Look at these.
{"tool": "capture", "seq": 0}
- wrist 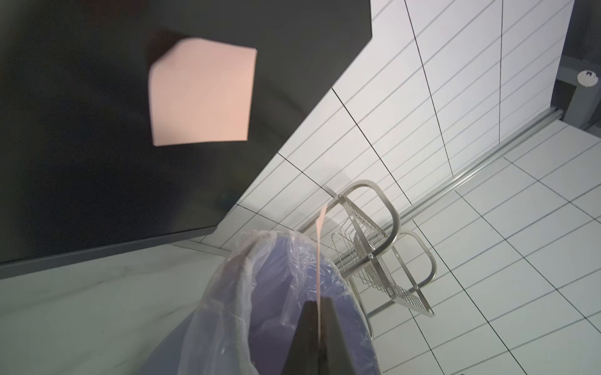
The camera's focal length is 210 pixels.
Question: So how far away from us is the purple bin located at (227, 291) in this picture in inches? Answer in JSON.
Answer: {"answer_in": 7.7}

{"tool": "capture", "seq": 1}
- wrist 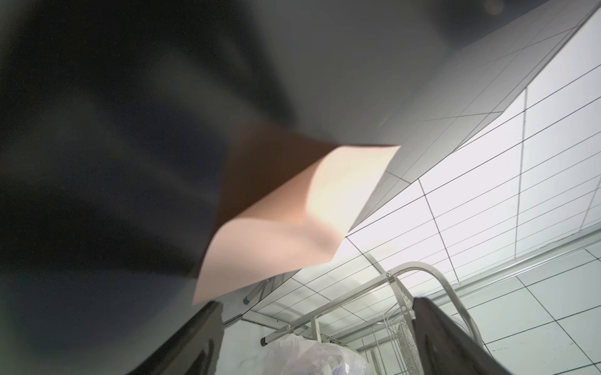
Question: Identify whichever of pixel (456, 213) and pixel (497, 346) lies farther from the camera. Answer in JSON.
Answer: {"answer": "pixel (497, 346)"}

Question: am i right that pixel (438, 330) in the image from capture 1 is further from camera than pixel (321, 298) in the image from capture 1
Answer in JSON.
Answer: {"answer": false}

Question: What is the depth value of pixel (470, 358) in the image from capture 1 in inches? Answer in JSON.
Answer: {"answer_in": 2.6}

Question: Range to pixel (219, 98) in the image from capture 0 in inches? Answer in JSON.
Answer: {"answer_in": 6.9}

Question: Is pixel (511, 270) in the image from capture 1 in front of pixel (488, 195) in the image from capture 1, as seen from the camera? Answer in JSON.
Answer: {"answer": false}

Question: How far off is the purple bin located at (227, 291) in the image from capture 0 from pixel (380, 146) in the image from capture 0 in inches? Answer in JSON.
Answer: {"answer_in": 17.7}

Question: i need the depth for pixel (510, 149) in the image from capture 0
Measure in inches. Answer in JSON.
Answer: {"answer_in": 25.8}

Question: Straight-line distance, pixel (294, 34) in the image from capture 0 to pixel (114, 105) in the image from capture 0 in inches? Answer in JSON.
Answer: {"answer_in": 5.6}

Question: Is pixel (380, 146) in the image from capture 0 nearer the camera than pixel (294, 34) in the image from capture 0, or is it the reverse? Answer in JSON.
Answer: {"answer": "pixel (294, 34) in the image from capture 0"}

